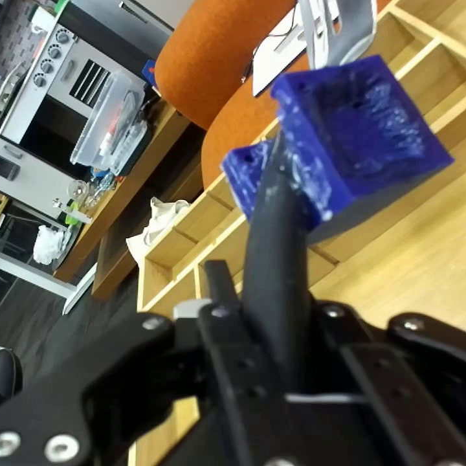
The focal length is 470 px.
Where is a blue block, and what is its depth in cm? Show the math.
Pixel: (366, 151)
Endpoints: (292, 168), (406, 93)
Apparent size = sqrt((406 - 292)^2 + (168 - 93)^2) = 136 px
Actual size: about 4.3 cm
Depth = focal length * actual size / apparent size = 470 * 4.3 / 136 = 14.9 cm
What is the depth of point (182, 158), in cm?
203.8
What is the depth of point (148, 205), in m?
2.179
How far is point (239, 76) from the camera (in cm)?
107.3
